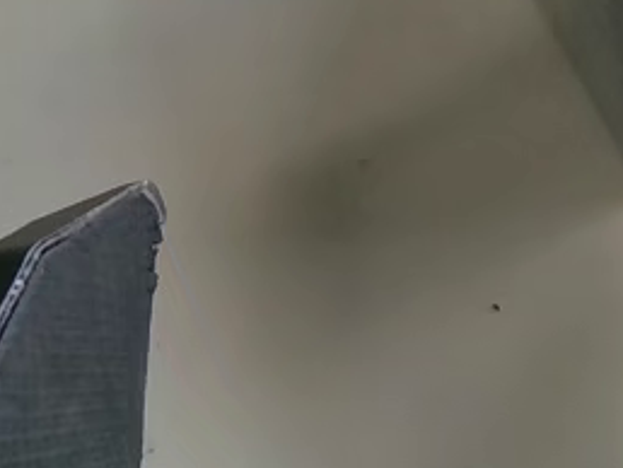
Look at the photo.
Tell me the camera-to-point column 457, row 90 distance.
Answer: 12.1 centimetres
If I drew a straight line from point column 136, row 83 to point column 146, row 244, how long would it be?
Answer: 4.2 centimetres
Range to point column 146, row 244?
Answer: 10.0 centimetres
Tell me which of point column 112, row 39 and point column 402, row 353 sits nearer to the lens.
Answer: Point column 402, row 353
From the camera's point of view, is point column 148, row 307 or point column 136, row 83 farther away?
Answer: Point column 136, row 83
